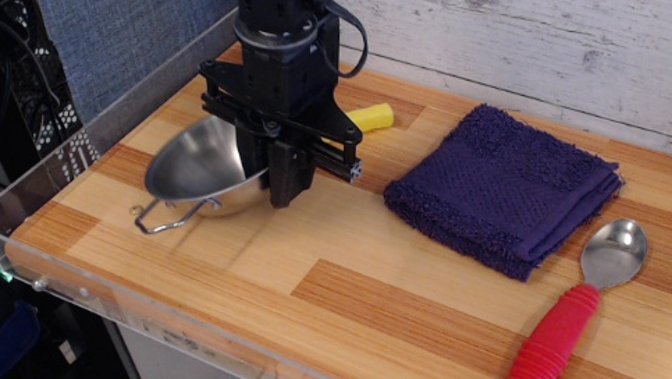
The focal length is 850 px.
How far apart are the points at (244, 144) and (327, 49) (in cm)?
6.9
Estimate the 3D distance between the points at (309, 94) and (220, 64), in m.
0.06
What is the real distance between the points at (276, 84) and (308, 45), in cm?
2.6
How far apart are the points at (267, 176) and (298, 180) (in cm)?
2.0
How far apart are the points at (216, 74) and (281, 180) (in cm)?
6.7
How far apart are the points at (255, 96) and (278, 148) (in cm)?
2.9
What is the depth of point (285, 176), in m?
0.45
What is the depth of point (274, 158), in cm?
45.1
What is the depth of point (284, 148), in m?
0.44
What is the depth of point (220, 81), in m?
0.45
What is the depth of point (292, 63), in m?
0.42
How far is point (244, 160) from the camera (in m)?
0.47
